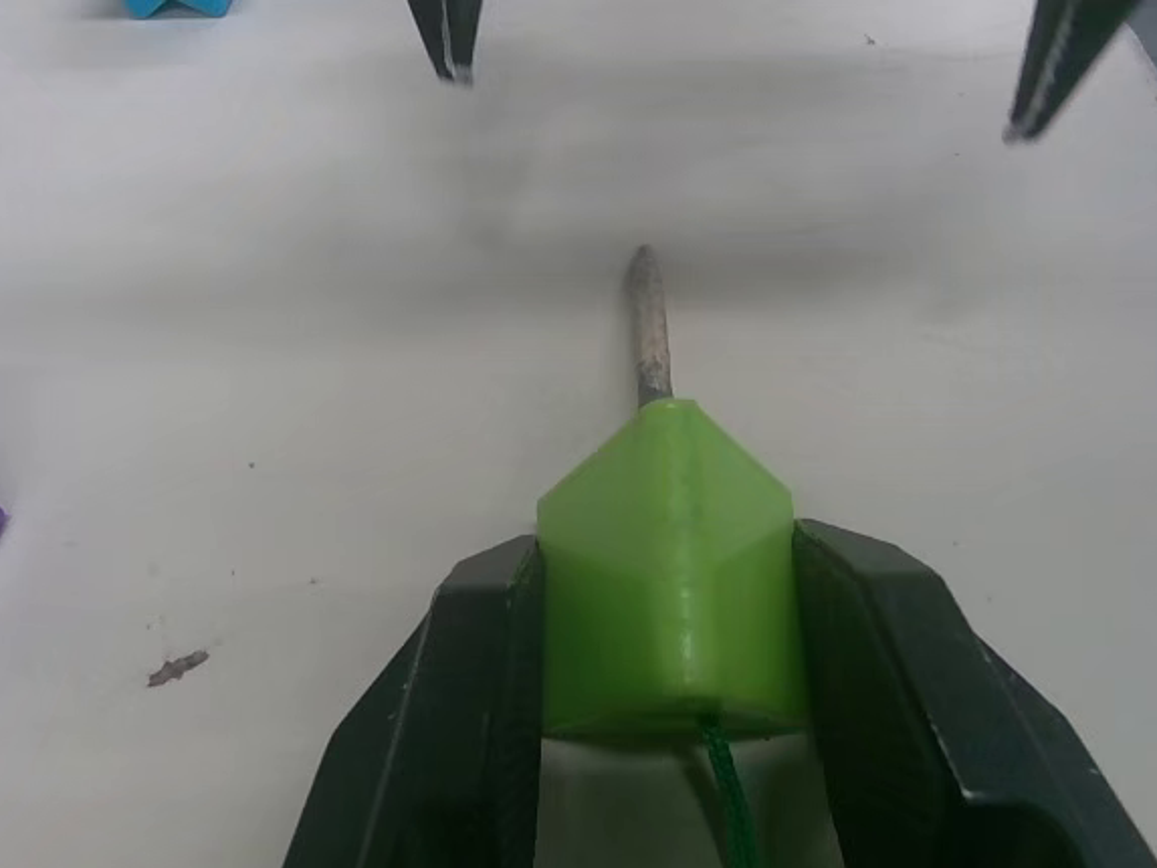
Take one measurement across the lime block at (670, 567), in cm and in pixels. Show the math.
True span ≈ 2.8 cm
Endpoints: (545, 573), (789, 563)
Apparent span = √((789 - 545)² + (573 - 563)²) = 244 px
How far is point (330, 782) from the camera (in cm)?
6.1
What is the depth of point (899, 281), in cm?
12.5
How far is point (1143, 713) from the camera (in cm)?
9.0
